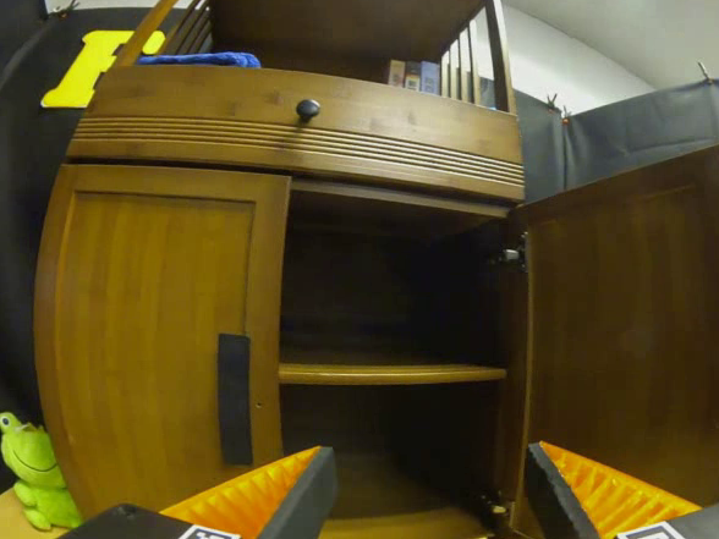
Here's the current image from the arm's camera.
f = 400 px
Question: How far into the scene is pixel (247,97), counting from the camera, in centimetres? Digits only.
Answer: 42.4

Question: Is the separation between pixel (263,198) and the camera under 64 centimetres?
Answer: Yes.

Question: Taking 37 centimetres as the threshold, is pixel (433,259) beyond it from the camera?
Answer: Yes.

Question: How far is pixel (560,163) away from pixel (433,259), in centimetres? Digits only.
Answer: 94.1

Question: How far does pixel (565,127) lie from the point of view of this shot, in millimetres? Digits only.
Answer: 1339

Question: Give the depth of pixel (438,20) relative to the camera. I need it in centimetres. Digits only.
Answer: 71.1

